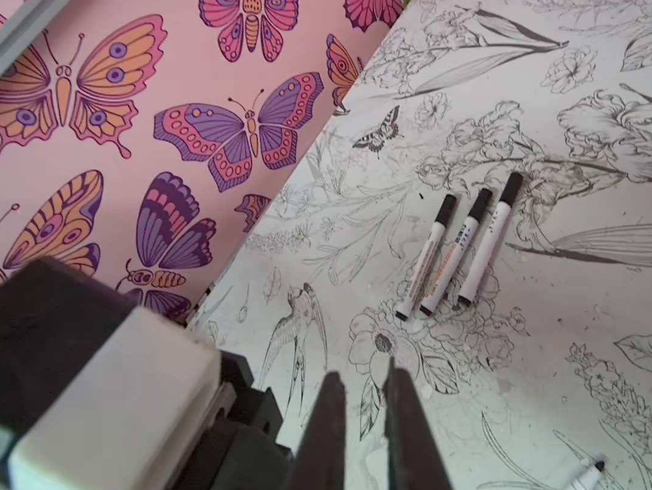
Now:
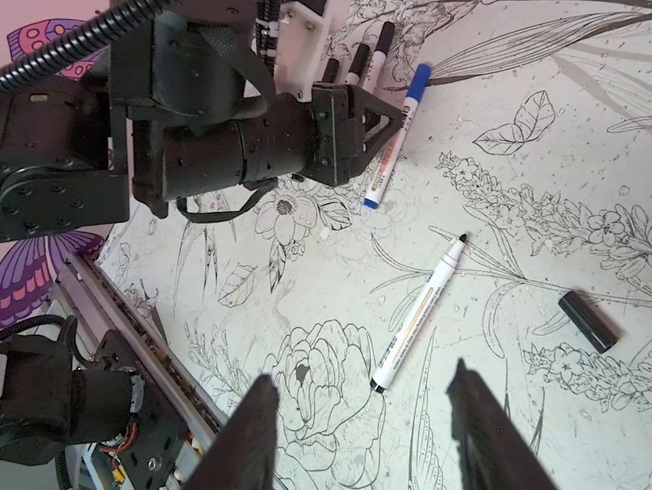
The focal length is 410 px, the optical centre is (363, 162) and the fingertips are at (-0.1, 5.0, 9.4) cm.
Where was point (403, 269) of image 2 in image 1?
[519, 474]
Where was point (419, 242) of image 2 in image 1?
[541, 446]
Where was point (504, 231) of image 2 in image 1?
out of view
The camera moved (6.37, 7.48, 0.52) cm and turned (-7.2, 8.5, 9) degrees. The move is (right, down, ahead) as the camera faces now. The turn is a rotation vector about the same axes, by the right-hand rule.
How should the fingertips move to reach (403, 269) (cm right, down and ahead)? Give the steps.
Same point in image 1: (519, 474)
Lens distortion: small, but non-square pixels can throw off triangulation
Estimated depth: about 33.3 cm
Right of the camera: about 3.3 cm
Down from the camera: about 8.1 cm
Offset = (right, down, depth) - fingertips = (3.3, 8.1, 33.3) - (-0.1, 5.0, 9.4) = (3.4, 3.1, 23.9) cm
Between the fingers? no
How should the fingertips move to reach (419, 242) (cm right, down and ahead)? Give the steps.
Same point in image 1: (541, 446)
Lens distortion: small, but non-square pixels can throw off triangulation
Estimated depth: about 33.5 cm
Right of the camera: about 4.6 cm
Down from the camera: about 6.1 cm
Offset = (right, down, depth) - fingertips = (4.6, 6.1, 33.5) - (-0.1, 5.0, 9.4) = (4.7, 1.1, 24.1) cm
Between the fingers? no
